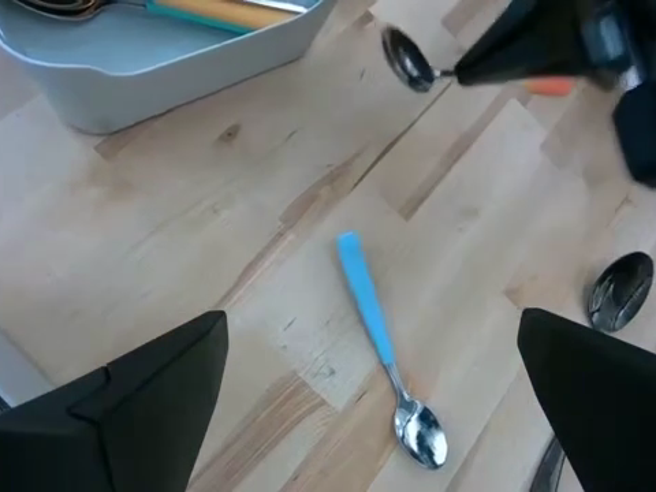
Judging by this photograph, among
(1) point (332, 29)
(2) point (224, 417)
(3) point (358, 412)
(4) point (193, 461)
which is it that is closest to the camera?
(4) point (193, 461)

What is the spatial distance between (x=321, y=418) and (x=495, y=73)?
0.227 metres

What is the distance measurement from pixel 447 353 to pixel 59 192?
0.264m

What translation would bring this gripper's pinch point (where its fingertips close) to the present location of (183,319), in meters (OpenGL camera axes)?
(-0.097, -0.023, -0.152)

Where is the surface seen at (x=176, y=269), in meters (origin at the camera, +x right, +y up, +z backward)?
(-0.090, -0.014, -0.266)

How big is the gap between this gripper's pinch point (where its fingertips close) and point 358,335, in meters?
0.183

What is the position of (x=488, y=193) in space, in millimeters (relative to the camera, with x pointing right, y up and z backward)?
(124, 41, -339)

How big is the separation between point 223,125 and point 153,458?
0.823 ft

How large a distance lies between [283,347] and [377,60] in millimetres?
224

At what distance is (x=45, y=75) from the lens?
211 millimetres

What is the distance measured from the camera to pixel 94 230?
0.848 feet

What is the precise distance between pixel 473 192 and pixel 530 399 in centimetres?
15.7

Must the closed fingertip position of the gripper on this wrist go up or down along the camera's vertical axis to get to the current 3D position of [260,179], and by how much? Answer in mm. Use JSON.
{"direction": "up", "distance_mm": 64}

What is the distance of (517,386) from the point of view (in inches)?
12.24

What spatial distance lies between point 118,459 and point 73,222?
230mm

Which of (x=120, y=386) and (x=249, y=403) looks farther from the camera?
(x=249, y=403)

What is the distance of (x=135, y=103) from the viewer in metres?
0.252

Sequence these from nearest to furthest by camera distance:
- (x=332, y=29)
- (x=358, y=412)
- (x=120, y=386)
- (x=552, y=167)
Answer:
(x=120, y=386) → (x=358, y=412) → (x=332, y=29) → (x=552, y=167)

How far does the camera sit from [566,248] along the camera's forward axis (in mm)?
349

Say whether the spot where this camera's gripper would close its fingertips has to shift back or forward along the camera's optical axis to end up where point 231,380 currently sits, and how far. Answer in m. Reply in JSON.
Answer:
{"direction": "forward", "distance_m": 0.152}

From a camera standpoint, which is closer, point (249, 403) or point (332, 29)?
point (249, 403)

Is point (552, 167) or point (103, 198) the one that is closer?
point (103, 198)

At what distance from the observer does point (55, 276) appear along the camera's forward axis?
0.248m

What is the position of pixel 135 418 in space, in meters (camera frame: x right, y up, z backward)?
(-0.029, -0.026, -0.067)

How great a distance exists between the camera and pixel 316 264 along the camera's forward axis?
290 millimetres

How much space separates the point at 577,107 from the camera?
1.263 ft

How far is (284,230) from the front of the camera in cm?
28.9
